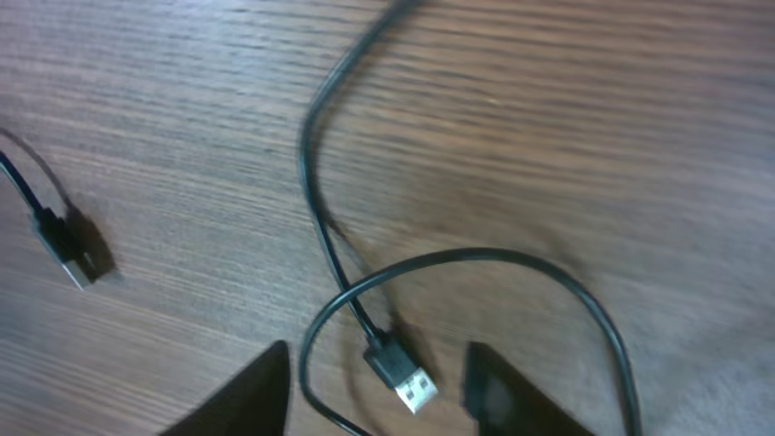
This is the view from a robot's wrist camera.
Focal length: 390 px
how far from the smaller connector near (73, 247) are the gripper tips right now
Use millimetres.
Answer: 140
